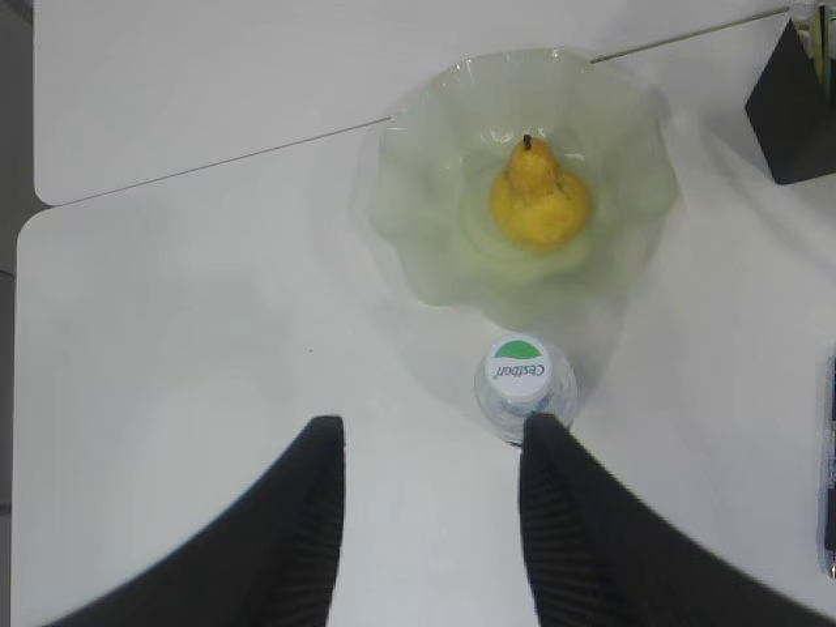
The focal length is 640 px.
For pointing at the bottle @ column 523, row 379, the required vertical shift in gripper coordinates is down.
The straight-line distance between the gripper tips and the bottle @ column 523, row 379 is 18.6 centimetres.
